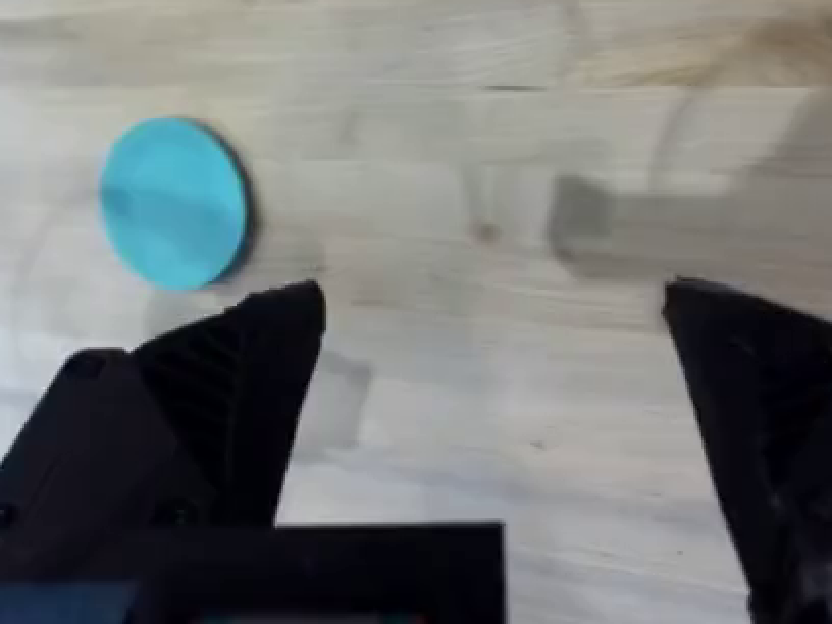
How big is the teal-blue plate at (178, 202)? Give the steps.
Physical size ≈ 11.2 cm
Edge pixels: (177, 119), (177, 288)
Size in pixels = 288 − 119 = 169 px
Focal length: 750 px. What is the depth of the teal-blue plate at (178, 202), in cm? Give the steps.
Depth = focal length × physical size / size in pixels = 750 × 11.2 / 169 = 49.7 cm
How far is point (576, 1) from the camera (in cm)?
40.4
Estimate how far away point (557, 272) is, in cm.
42.8
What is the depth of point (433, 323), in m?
0.456
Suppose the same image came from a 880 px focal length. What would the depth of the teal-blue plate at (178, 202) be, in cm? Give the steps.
Depth = focal length × physical size / size in pixels = 880 × 11.2 / 169 = 58.3 cm
